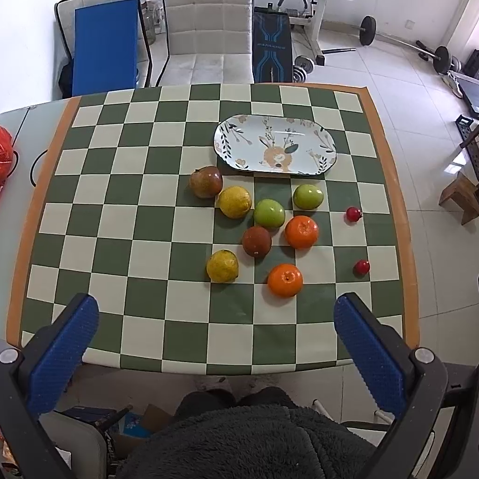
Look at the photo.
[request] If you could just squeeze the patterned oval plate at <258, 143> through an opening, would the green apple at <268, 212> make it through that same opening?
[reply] Yes.
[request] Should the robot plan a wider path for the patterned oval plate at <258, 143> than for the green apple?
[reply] Yes.
